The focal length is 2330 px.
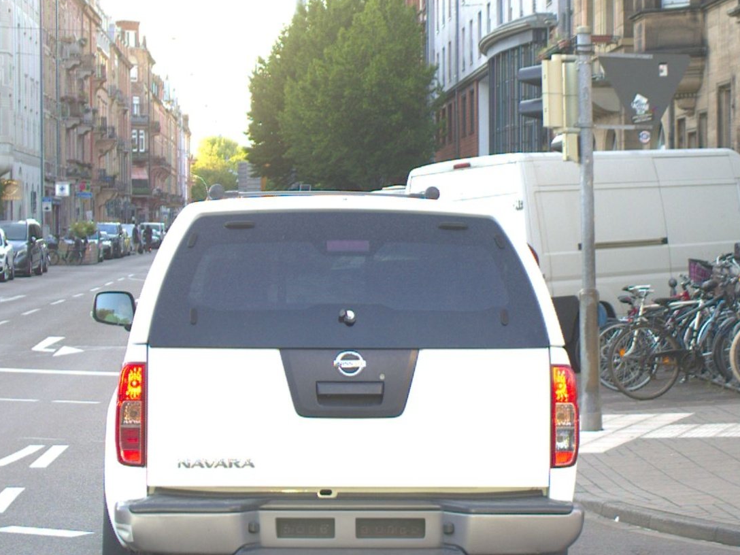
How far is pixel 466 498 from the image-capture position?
8.34 metres

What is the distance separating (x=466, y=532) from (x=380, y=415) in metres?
0.51

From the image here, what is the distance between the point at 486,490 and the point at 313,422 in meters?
0.67

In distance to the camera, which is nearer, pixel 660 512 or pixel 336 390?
pixel 336 390

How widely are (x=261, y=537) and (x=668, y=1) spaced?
37.9 metres

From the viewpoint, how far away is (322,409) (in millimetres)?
8274

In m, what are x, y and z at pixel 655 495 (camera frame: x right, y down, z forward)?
(1.77, 1.34, 14.50)

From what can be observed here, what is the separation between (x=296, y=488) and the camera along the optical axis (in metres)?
8.27

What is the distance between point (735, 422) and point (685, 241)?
8.15 m

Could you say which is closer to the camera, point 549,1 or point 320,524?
point 320,524

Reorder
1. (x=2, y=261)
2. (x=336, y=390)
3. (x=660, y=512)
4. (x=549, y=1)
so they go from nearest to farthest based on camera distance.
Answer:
(x=336, y=390)
(x=660, y=512)
(x=2, y=261)
(x=549, y=1)

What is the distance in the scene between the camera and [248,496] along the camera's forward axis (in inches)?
325

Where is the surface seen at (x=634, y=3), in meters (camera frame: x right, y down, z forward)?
(5.98, -6.15, 52.93)

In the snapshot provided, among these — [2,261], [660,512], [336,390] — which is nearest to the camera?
[336,390]

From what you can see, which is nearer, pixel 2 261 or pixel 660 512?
pixel 660 512

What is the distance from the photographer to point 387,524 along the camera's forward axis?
8289mm

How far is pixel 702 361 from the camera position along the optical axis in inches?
859

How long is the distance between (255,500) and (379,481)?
0.45 m

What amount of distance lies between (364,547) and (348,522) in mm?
107

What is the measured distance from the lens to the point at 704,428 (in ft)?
60.3

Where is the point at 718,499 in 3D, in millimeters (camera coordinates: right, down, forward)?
(2102, 1330, 14131)

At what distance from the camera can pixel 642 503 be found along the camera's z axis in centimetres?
1409

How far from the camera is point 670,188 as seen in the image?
2668cm
